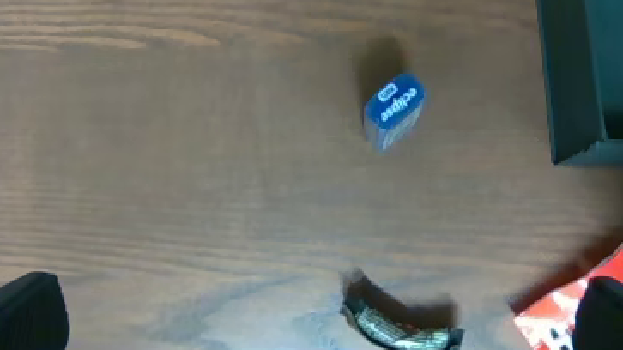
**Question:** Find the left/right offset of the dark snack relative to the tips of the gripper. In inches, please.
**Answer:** right 2.8

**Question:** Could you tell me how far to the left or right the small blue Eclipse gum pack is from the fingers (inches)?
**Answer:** right 1.9

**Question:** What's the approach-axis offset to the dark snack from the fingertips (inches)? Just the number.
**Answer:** 7.1

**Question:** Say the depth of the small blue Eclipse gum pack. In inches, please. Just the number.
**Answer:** 13.7

